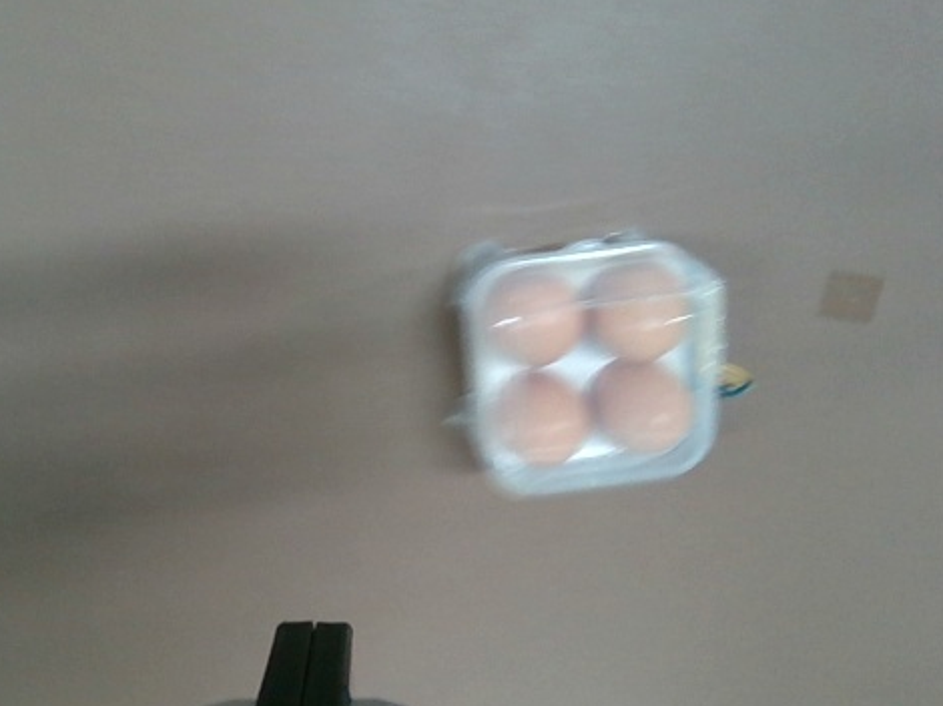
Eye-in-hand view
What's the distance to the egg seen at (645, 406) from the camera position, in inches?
13.1
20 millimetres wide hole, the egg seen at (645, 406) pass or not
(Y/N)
N
